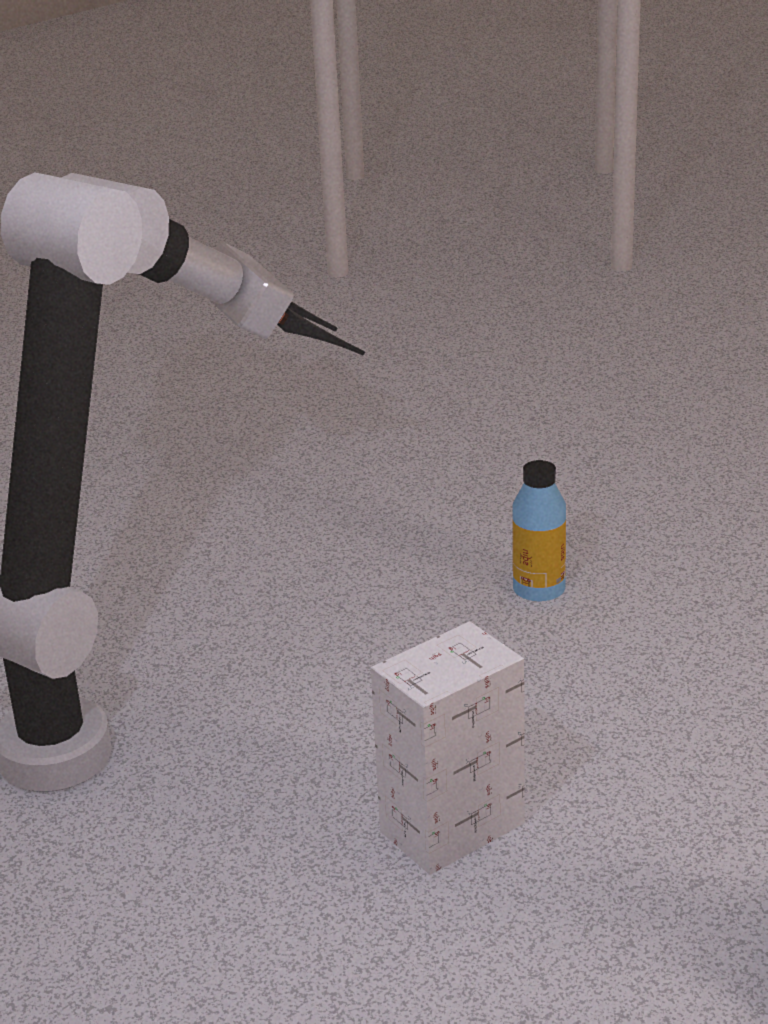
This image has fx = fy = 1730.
Along the camera's viewing axis, the box @ 449,745 is 127 centimeters out.
From where the picture was taken, the bottle @ 539,534 is about 159 centimeters away.
From where the picture was taken, point 4,907 is about 131 centimeters away.
Looking through the camera, point 628,817 is about 136 centimeters away.
Along the camera's viewing axis, point 46,271 is 129 centimeters out.
